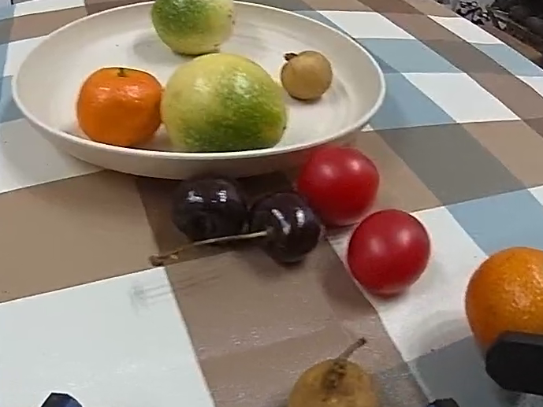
In the camera's view, which way would the red tomato at (x=388, y=253) need to slide to line up with the dark cherry at (x=208, y=206): right or left?
left
In the camera image, is it false that the red tomato at (x=388, y=253) isn't on the dark cherry at (x=208, y=206)'s right?
yes
